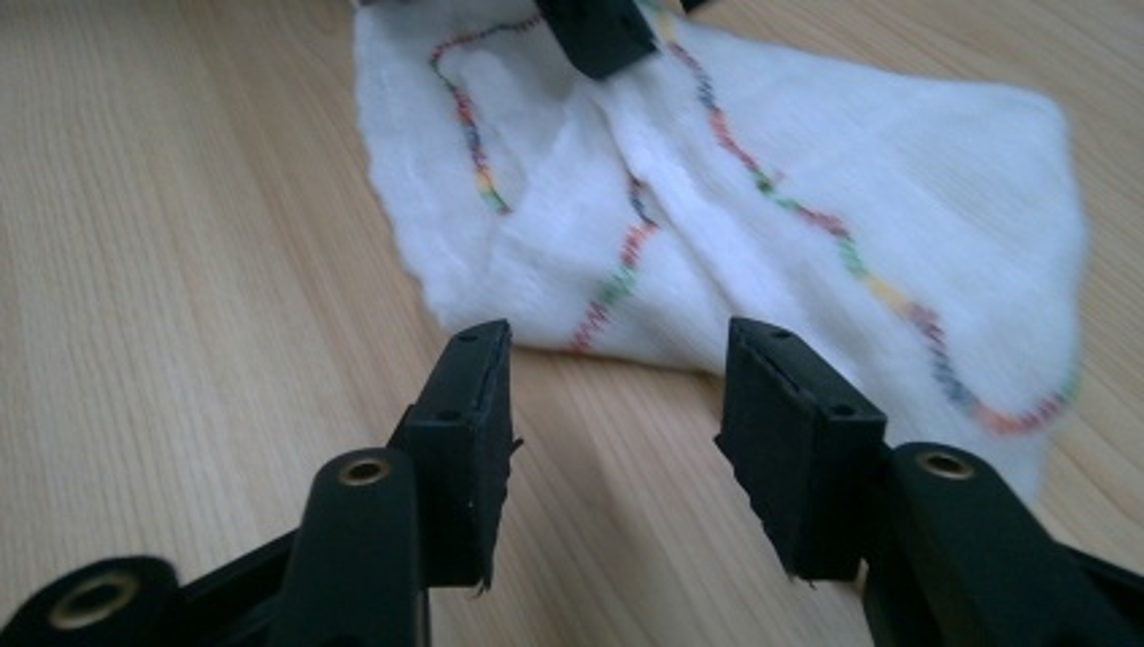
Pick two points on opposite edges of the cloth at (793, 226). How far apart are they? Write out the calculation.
Physical size ≈ 20.5 cm
Opposite edges: (360, 101), (1075, 308)
Size in the image = √((1075 - 360)² + (308 - 101)²) = 744 px
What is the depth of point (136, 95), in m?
0.186
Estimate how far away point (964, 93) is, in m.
0.168
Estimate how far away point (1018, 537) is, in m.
0.055
